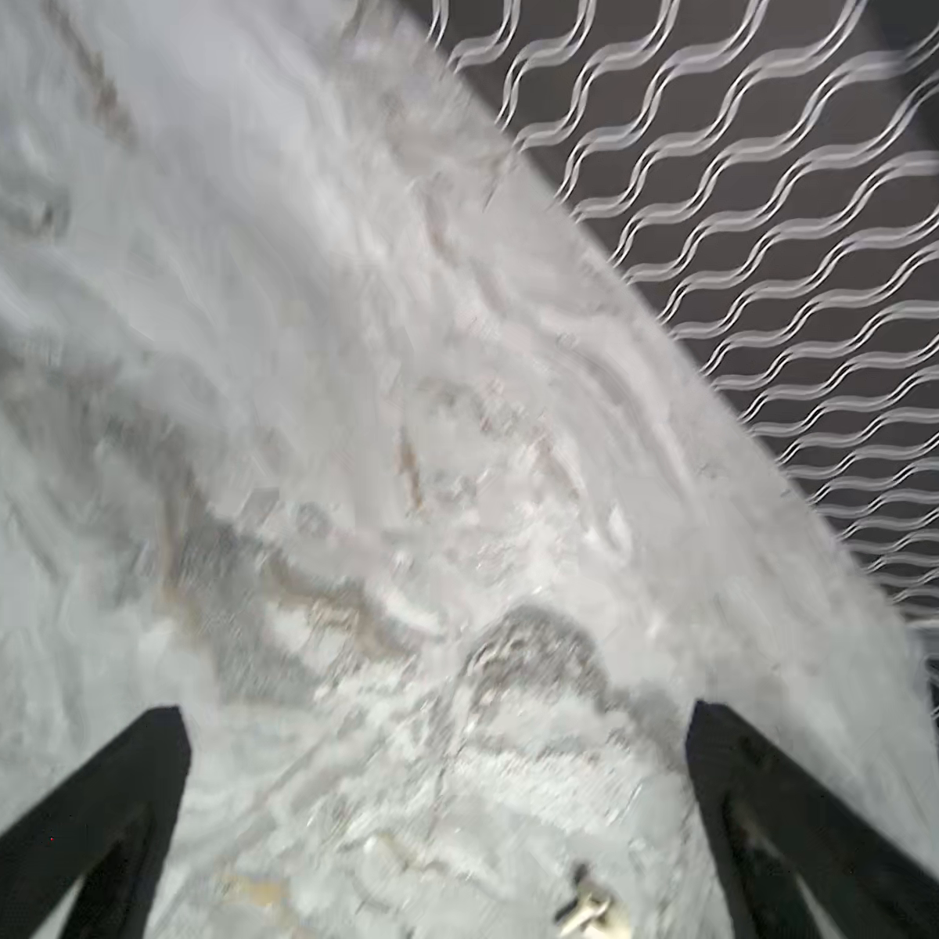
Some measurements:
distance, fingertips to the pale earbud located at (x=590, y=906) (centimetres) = 27.6
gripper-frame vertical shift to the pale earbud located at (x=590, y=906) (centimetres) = 24.9 down
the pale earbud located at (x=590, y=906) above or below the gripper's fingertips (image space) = below
